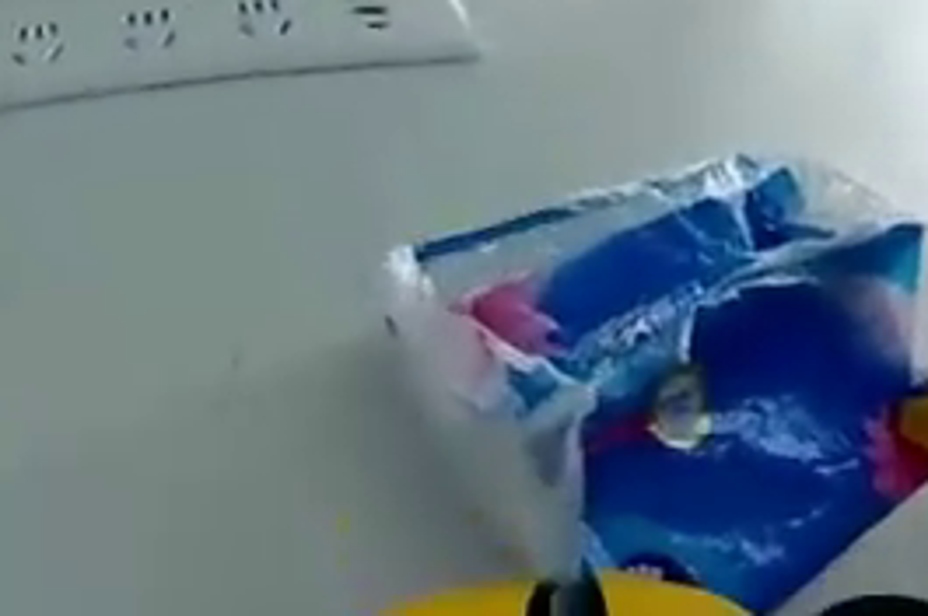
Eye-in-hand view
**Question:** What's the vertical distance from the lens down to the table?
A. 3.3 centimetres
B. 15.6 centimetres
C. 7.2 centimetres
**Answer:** B. 15.6 centimetres

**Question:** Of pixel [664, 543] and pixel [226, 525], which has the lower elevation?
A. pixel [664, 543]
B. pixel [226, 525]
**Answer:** B. pixel [226, 525]

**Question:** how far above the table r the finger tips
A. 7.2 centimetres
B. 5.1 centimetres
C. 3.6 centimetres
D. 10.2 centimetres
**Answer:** C. 3.6 centimetres

